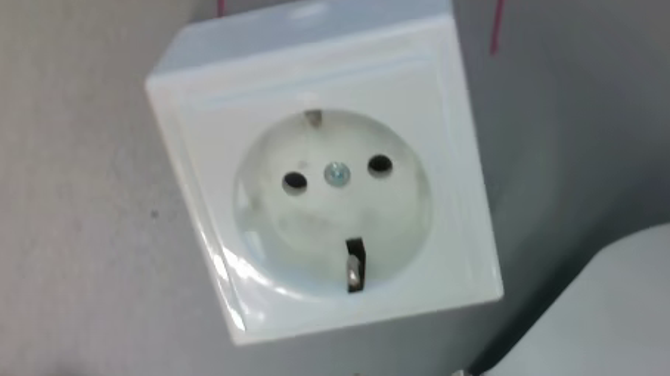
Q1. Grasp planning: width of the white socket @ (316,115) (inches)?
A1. 2.3in.

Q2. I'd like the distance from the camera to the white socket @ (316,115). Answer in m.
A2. 0.173m.

